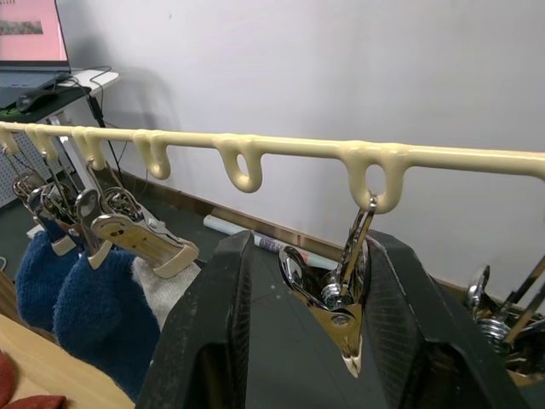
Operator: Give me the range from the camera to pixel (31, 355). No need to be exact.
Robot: Roughly 32 cm from the viewpoint.
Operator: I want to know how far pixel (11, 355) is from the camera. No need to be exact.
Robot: The camera is 33 cm from pixel (11, 355).
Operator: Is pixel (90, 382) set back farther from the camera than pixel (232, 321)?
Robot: Yes
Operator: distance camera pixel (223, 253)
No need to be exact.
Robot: Maybe 8 cm.
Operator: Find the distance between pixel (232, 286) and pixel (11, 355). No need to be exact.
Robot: Roughly 38 cm.
